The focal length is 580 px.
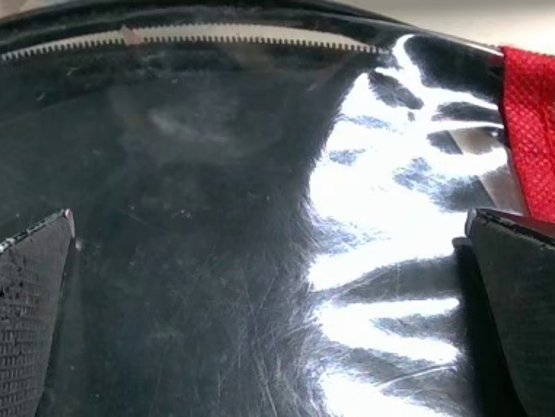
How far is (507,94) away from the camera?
0.397ft

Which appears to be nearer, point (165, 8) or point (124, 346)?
point (124, 346)

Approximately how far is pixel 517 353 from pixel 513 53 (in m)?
0.07

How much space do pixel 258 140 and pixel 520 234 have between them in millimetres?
54

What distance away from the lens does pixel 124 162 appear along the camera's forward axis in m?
0.12

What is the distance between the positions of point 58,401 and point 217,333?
2.7 cm

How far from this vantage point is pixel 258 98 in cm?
12.6

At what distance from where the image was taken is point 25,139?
121 millimetres

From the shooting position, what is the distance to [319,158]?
11.7cm

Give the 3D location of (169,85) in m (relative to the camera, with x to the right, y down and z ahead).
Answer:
(-0.025, -0.028, 0.129)

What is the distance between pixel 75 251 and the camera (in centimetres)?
10.4

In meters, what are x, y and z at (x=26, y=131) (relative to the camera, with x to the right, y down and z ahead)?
(-0.056, -0.017, 0.122)

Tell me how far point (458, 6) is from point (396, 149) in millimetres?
73

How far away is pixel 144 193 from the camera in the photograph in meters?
0.11

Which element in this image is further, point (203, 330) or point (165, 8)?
point (165, 8)

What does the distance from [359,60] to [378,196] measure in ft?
0.11

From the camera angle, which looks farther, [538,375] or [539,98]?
[539,98]

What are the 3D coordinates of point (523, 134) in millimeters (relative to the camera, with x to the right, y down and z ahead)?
(48, -15, 118)

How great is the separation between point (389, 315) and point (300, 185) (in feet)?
0.10

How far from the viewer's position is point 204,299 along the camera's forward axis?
0.10 m

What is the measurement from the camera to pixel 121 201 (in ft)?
0.36
